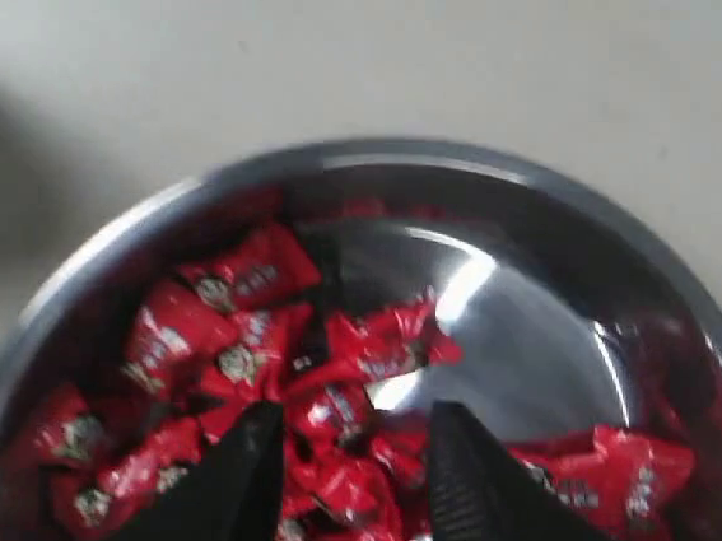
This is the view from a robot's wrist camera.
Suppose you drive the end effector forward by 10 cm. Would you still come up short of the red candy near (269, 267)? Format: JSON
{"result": false}
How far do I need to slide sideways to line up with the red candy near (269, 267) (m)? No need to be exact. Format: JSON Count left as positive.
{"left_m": 0.03}
